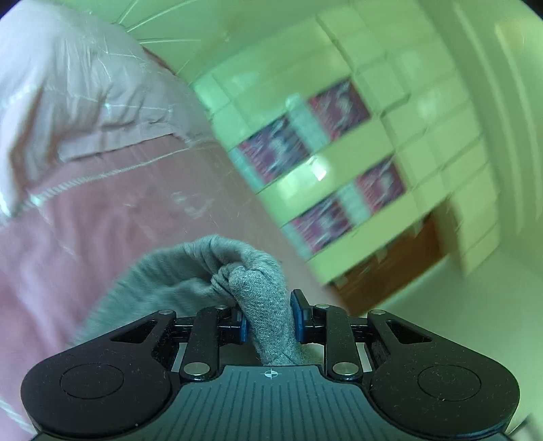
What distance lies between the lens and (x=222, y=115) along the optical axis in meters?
1.731

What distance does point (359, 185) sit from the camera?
2.047 metres

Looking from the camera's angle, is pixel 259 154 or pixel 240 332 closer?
pixel 240 332

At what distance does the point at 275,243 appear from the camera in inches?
40.14

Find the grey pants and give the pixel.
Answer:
[261,299]

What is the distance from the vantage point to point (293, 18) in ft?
4.367

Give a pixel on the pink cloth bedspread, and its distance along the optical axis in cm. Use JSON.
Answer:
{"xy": [112, 217], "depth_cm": 25.6}

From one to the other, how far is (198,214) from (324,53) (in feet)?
5.952

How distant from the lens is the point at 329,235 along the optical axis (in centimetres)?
222.1

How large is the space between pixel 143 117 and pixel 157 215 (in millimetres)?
267

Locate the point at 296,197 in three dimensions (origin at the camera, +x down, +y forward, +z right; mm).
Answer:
(-322, 2055, 222)

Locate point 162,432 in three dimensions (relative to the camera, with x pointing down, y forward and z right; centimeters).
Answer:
(4.1, 3.8, -2.2)

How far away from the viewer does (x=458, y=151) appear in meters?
1.914

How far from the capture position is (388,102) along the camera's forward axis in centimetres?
174.2

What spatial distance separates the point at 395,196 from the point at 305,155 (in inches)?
36.42

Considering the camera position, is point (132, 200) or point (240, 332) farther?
point (132, 200)

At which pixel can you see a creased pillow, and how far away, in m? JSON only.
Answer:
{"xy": [85, 92], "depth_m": 0.227}

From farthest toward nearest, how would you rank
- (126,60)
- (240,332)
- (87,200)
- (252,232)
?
(252,232), (126,60), (87,200), (240,332)

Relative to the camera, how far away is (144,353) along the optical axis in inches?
2.52

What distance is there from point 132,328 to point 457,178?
284.7 cm
